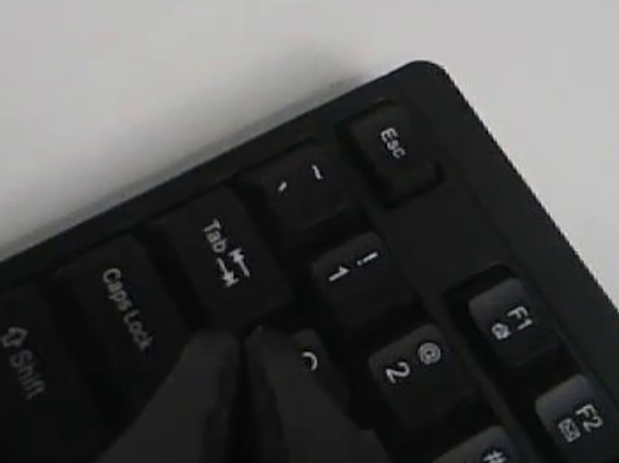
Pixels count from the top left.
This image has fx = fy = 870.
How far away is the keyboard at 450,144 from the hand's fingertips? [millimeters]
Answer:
Roughly 74 millimetres
